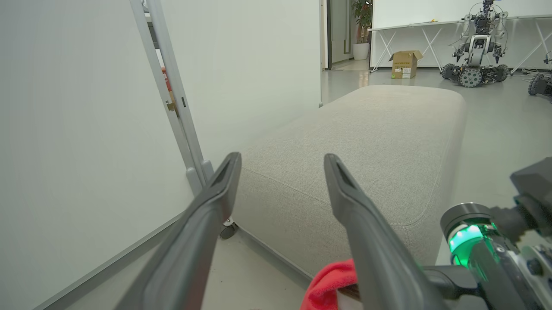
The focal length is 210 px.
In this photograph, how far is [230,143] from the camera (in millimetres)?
938

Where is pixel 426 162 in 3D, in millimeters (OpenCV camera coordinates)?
(348, 33, 485)

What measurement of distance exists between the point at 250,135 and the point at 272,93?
24.6 centimetres

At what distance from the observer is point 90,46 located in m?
0.52

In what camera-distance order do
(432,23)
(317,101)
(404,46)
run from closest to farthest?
(317,101) → (432,23) → (404,46)

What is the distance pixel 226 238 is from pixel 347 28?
4.89 m

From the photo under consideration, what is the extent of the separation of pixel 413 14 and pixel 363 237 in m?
3.82

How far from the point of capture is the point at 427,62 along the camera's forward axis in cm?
300.1

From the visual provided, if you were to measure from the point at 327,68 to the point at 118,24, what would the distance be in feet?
13.13

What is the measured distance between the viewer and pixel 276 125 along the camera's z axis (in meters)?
1.15

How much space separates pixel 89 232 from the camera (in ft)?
1.97

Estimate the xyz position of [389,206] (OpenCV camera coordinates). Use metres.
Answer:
(0.208, 0.106, 0.387)

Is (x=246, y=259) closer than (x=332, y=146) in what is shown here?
No

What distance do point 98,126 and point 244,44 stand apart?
610 mm

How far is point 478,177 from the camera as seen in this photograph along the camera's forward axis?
35.81 inches

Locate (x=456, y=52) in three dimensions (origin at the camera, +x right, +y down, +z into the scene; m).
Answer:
(2.039, -1.094, 2.310)

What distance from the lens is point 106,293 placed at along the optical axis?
0.63 m

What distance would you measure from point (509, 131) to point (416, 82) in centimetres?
154.9

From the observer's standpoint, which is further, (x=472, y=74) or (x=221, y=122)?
(x=472, y=74)

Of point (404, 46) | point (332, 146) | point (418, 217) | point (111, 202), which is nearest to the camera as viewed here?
point (418, 217)

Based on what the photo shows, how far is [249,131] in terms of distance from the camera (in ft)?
3.33

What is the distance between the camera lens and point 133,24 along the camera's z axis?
23.15 inches

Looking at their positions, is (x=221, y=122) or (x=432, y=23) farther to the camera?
(x=432, y=23)
